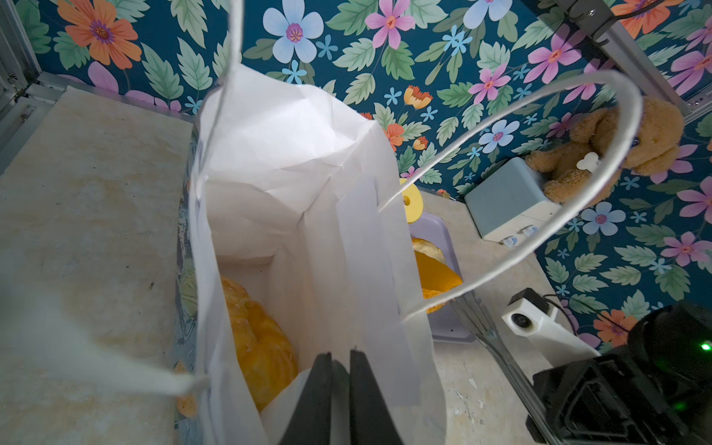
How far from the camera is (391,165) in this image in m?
0.158

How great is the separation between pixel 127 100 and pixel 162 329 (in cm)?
36.9

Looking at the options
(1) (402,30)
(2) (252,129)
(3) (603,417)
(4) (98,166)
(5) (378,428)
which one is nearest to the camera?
(5) (378,428)

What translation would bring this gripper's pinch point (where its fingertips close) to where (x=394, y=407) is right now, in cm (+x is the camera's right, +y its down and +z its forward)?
(2.3, 3.1, 2.2)

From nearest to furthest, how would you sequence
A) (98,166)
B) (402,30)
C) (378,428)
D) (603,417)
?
(378,428), (603,417), (98,166), (402,30)

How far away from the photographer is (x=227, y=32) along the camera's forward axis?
365 millimetres

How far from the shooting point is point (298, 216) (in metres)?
0.244

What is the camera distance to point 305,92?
0.471ft

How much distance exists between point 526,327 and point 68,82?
2.335ft

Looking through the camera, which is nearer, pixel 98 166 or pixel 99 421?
pixel 99 421

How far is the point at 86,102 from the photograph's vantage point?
370 mm

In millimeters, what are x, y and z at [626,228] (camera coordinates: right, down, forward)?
(720, 11, 632)

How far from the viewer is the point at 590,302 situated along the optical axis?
67.6 cm

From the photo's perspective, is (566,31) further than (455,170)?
No

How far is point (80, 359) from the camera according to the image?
0.235m

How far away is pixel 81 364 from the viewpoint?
9.19 inches

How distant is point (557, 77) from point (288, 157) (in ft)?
1.953

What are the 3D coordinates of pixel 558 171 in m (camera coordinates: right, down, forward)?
(0.506, -0.115, 0.586)

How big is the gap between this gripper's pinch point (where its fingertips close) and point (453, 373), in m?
0.412

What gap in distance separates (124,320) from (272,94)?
28.3cm

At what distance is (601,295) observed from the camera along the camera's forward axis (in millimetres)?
660

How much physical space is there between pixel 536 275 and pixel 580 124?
385 millimetres

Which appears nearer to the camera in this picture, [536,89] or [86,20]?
[86,20]

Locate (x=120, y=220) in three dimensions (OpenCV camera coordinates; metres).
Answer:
(-0.280, -0.004, 0.309)

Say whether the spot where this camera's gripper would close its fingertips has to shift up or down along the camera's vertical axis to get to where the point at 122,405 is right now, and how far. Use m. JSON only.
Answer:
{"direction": "down", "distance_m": 0.110}

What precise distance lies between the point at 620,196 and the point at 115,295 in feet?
3.449

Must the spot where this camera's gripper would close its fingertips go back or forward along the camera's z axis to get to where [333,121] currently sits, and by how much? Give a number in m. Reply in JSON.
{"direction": "forward", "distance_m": 0.066}
